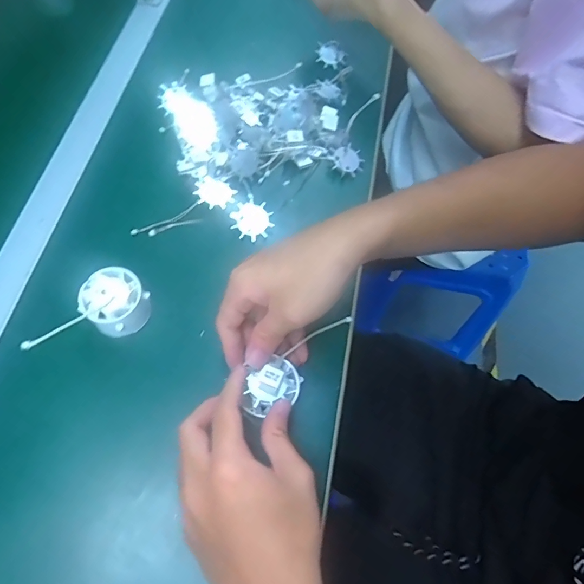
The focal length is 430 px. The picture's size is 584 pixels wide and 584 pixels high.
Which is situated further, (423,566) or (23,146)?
(23,146)

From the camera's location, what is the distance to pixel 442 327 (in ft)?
3.082

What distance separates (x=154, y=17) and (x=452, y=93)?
1.312ft

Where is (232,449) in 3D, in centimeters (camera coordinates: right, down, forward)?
(-3.7, 9.6, 26.4)

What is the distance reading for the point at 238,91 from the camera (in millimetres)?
469

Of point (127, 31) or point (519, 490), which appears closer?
point (519, 490)

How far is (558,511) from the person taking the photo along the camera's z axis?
1.192 feet

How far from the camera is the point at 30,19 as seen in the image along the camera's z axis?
2.193 ft

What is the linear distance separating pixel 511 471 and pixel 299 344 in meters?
0.243

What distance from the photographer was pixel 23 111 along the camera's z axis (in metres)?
0.710

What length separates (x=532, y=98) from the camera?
36.5 centimetres

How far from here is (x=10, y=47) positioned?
0.683m

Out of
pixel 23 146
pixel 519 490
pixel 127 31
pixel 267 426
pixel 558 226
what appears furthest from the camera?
pixel 23 146

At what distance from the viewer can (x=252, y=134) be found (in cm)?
47.0

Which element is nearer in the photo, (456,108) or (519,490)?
(519,490)

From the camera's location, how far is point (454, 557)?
40.8 cm

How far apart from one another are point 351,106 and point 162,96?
22.5cm

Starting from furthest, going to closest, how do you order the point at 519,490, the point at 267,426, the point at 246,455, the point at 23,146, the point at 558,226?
the point at 23,146 → the point at 519,490 → the point at 558,226 → the point at 267,426 → the point at 246,455

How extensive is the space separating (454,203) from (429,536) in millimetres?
338

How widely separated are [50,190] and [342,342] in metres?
0.337

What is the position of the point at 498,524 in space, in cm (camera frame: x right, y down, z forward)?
(19.2, 21.7, 40.4)

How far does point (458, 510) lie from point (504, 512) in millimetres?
46

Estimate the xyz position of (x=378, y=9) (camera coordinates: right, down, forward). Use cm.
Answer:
(8.7, -28.4, 43.4)
